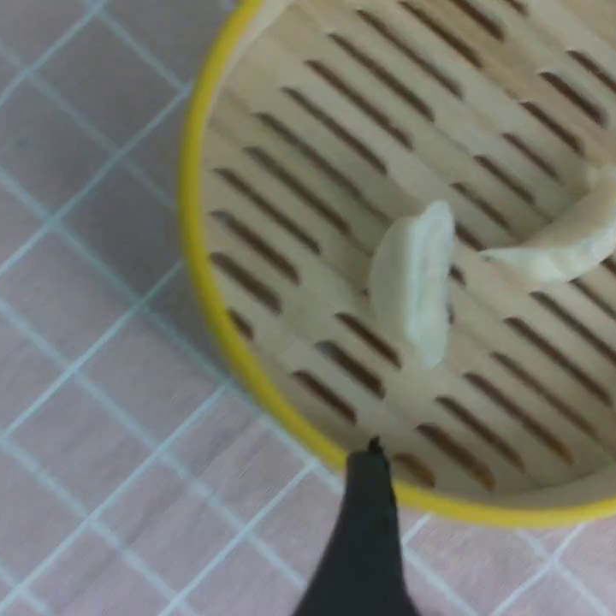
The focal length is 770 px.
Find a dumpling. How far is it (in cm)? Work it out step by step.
Pixel: (413, 255)
Endpoints: (368, 281), (448, 285)
Size in the image = √((448 - 368)² + (285 - 281)²) = 80 px
Physical size ≈ 2.9 cm
Depth = focal length × physical size / size in the image = 770 × 2.9 / 80 = 27.9 cm
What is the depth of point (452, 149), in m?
0.296
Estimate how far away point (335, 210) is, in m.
0.294
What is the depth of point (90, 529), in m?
0.315
